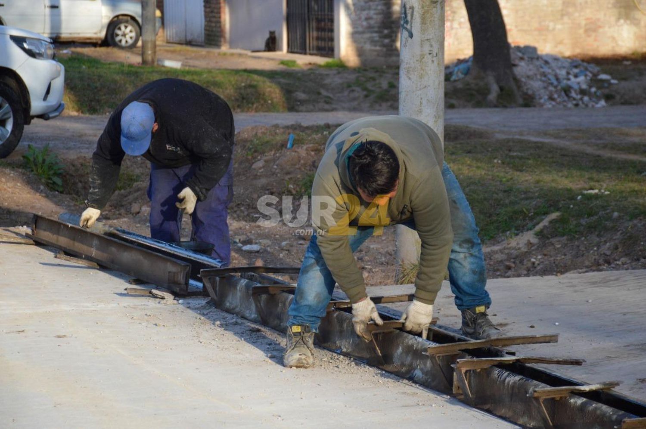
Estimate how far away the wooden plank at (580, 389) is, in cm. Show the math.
Opposite edges: (530, 394), (618, 385)
Physical span ≈ 37.5 cm
Span in pixels = sqrt((618 - 530)^2 + (394 - 385)^2) = 88 px
Focal length ≈ 1680 px
Depth = focal length * physical span / span in pixels = 1680 * 37.5 / 88 = 715.9 cm
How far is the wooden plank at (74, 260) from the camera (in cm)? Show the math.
Opposite edges: (54, 254), (100, 266)
Physical span ≈ 38.0 cm
Span in pixels = sqrt((100 - 54)^2 + (266 - 254)^2) = 48 px
Depth = focal length * physical span / span in pixels = 1680 * 38.0 / 48 = 1330.0 cm
